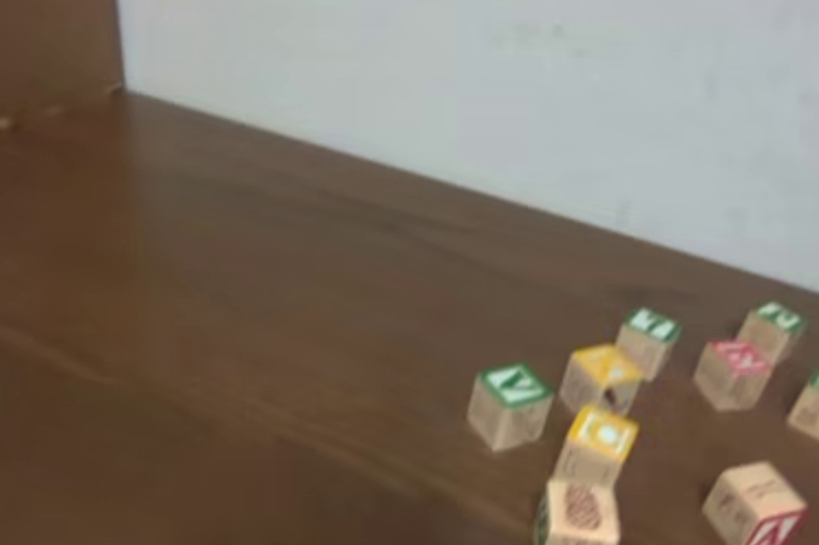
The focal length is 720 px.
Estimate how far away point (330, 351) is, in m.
0.42
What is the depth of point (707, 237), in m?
0.60
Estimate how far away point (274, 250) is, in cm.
50.1
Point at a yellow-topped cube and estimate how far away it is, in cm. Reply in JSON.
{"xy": [601, 435], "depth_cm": 35.2}
